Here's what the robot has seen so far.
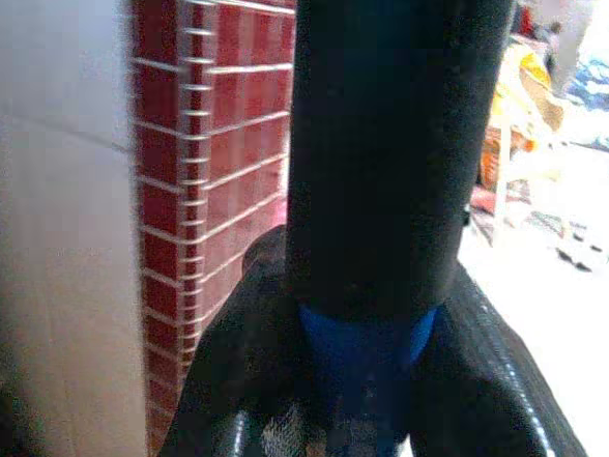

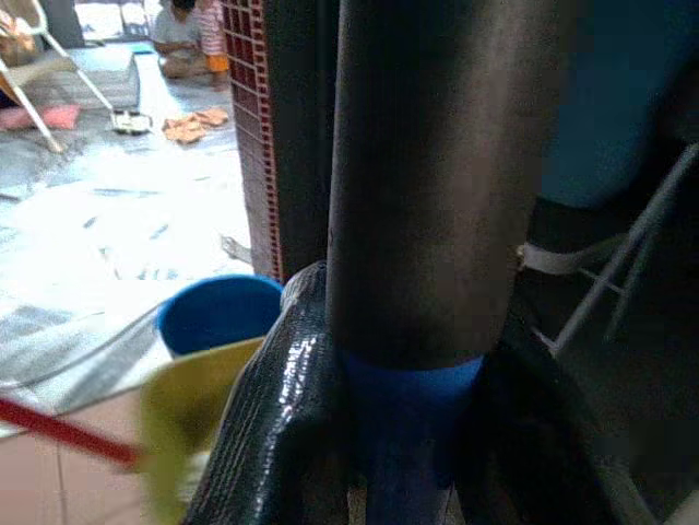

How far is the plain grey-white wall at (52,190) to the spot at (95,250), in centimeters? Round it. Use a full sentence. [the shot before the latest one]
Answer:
From the plain grey-white wall at (52,190) to the spot at (95,250) it is 8 centimetres.
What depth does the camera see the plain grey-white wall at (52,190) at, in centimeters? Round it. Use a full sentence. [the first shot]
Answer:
The distance between the lens and the plain grey-white wall at (52,190) is 46 centimetres.
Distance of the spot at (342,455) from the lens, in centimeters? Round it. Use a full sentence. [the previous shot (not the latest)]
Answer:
The spot at (342,455) has a depth from the camera of 7 centimetres.
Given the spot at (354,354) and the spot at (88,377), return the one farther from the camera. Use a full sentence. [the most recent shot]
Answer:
From the camera's viewpoint, the farther of the spot at (354,354) and the spot at (88,377) is the spot at (88,377).
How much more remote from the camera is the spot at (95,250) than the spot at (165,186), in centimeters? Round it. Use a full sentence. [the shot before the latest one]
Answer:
The depth of the spot at (95,250) minus the depth of the spot at (165,186) comes out to 10 centimetres.
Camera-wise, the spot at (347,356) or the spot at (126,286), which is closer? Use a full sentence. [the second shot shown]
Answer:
Of the two, the spot at (347,356) and the spot at (126,286), the one nearest the camera is the spot at (347,356).
